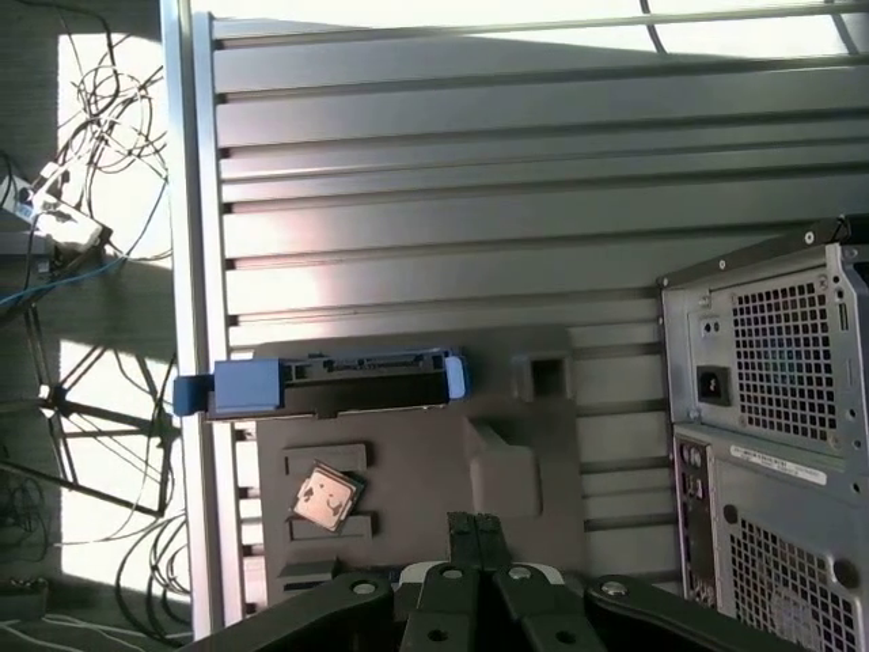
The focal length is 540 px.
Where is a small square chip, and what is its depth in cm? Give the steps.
Pixel: (326, 497)
Edges: (313, 522), (341, 472)
Size in pixels = sqrt((341 - 313)^2 + (522 - 472)^2) = 57 px
True size ≈ 3.8 cm
Depth = focal length * true size / size in pixels = 540 * 3.8 / 57 = 36.0 cm
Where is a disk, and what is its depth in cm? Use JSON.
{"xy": [326, 382], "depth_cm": 21.9}
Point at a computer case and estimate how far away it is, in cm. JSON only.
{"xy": [780, 450], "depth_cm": 26.1}
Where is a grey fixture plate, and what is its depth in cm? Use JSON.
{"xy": [408, 455], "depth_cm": 36.4}
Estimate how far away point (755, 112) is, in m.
0.39
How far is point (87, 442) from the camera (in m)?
1.19
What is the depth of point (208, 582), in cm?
36.6
